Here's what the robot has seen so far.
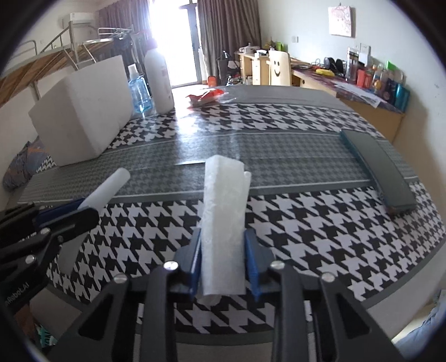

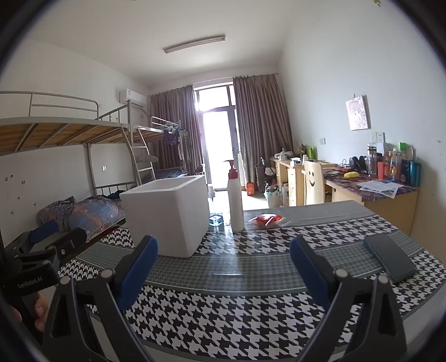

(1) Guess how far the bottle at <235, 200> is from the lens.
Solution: 0.451 metres.
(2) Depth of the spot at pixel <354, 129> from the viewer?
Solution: 1.189 metres.
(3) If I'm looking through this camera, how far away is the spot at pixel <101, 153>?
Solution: 2.371 metres.
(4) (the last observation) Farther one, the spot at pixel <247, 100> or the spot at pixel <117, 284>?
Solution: The spot at pixel <247, 100>.
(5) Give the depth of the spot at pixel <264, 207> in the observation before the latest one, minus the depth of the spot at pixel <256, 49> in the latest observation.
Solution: -2.507 metres.
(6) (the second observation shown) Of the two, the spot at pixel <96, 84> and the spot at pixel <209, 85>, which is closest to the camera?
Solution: The spot at pixel <96, 84>.
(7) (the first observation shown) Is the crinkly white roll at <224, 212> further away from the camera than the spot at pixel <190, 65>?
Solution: No.
